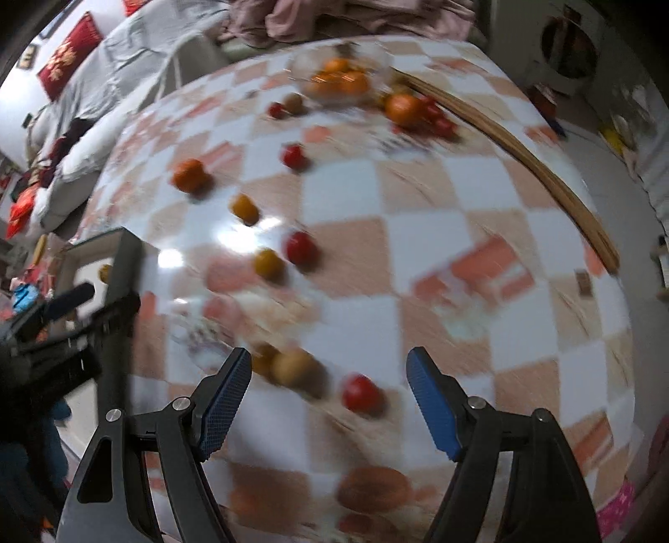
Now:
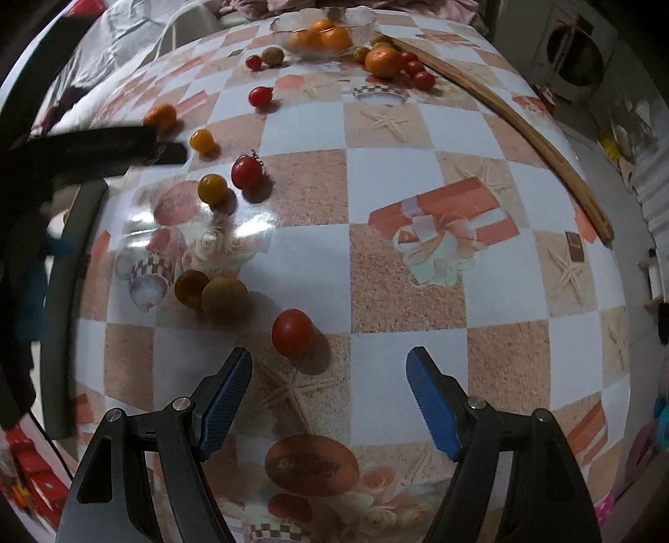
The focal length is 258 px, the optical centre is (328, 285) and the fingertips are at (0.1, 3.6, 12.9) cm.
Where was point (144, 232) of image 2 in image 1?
[196, 298]
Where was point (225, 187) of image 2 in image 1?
[277, 260]
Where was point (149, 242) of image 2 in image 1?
[203, 310]
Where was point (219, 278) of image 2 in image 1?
[287, 350]
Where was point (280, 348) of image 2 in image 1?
[346, 405]
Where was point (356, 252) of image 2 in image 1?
[400, 318]
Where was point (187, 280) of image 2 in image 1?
[256, 351]
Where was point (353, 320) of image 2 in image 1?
[403, 376]
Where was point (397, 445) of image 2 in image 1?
[437, 467]
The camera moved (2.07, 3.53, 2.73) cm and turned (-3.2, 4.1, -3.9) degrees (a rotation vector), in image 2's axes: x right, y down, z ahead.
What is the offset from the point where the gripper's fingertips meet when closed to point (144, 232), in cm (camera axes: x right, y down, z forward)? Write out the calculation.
In image 1: (196, 298)
Lens distortion: too large to triangulate
Depth ≈ 16.9 cm
Right of the camera ≈ -15.0 cm
Down from the camera ≈ -4.3 cm
Offset = (right, down, depth) - fingertips = (-15.0, -4.3, 16.9) - (0.1, 3.6, 12.9) = (-15.1, -7.9, 4.0) cm
Would the fingertips close on that exact spot? no
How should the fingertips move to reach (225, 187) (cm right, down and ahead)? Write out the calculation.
In image 1: (277, 260)
Lens distortion: too large to triangulate
Depth ≈ 15.7 cm
Right of the camera ≈ -7.0 cm
Down from the camera ≈ -6.7 cm
Offset = (right, down, depth) - fingertips = (-7.0, -6.7, 15.7) - (0.1, 3.6, 12.9) = (-7.1, -10.3, 2.8) cm
Would the fingertips close on that exact spot? no
